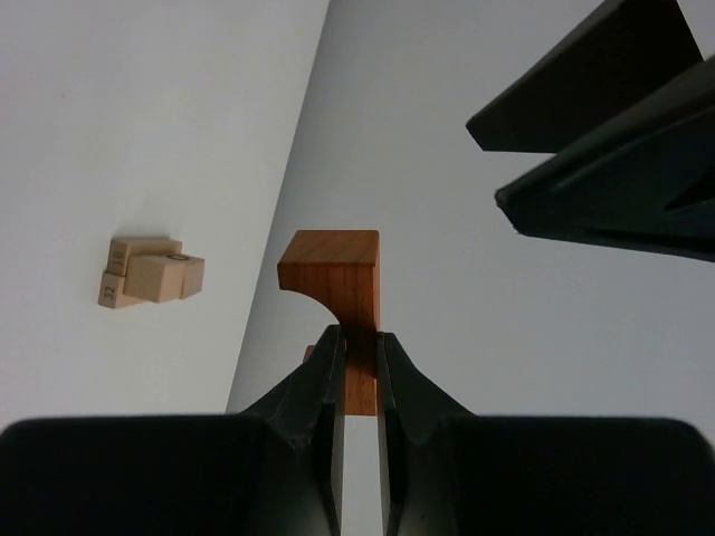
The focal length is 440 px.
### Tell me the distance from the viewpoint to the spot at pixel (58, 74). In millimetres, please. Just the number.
245

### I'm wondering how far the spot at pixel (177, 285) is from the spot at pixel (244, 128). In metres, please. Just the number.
0.222

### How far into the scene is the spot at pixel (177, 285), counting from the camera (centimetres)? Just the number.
34.2

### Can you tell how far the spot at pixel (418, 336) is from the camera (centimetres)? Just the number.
69.7

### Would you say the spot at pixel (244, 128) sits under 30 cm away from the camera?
no

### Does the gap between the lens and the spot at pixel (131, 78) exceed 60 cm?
no

